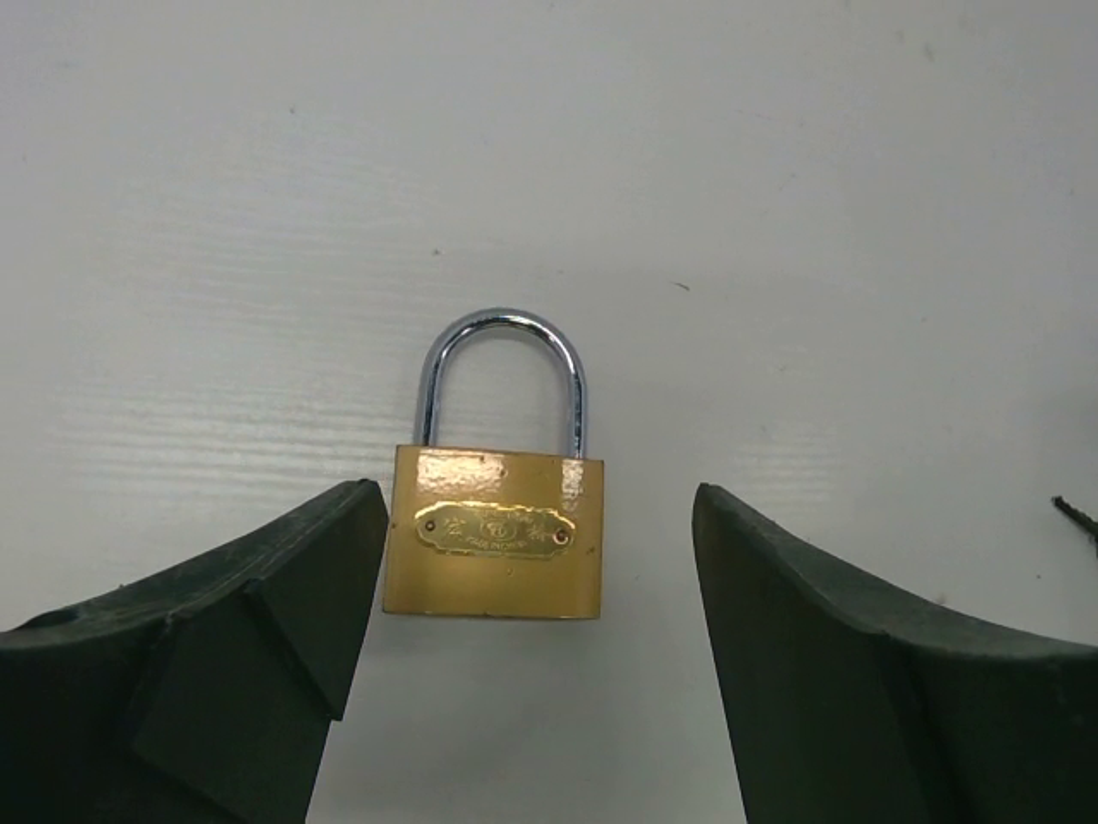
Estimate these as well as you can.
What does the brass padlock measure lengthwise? approximately 101 millimetres
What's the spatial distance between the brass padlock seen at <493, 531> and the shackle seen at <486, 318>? approximately 73 millimetres
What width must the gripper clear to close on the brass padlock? approximately 65 millimetres
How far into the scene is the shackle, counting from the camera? approximately 231 millimetres
